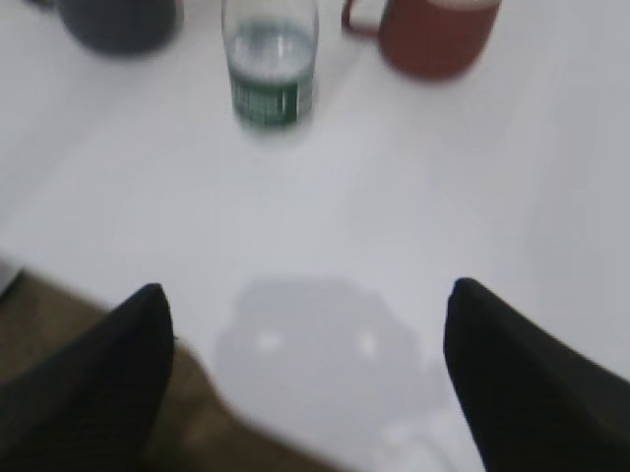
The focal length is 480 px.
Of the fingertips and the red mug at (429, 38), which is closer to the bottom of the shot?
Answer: The fingertips are closer to the bottom edge than the red mug at (429, 38).
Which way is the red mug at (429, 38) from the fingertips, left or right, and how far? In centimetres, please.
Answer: Measured left/right from the fingertips, the red mug at (429, 38) sits 8.7 centimetres right.
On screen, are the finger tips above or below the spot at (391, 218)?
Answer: The finger tips appear below the spot at (391, 218) in the frame.
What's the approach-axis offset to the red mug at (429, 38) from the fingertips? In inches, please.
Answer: Measured along the approach axis, the fingertips are short of the red mug at (429, 38) by 10.2 inches.
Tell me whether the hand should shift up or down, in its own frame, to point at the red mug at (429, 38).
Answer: For pointing at the red mug at (429, 38), the required vertical shift in the tool frame is up.
